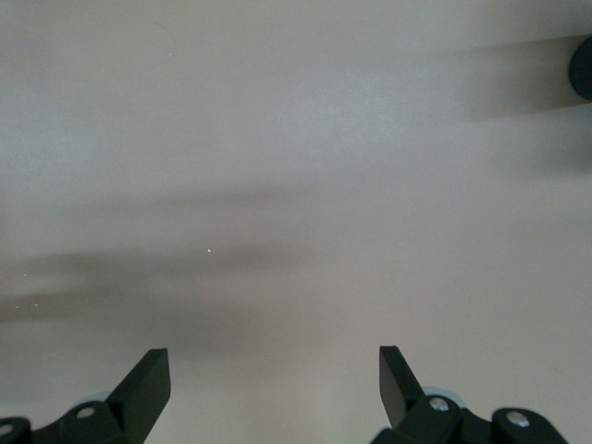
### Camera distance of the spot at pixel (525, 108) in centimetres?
53.4 centimeters

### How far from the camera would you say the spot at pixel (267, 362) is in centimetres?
62.3 centimeters

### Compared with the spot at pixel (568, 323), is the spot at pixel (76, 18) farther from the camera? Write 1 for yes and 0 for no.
0

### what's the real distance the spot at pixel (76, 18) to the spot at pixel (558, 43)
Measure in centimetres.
70.4 centimeters

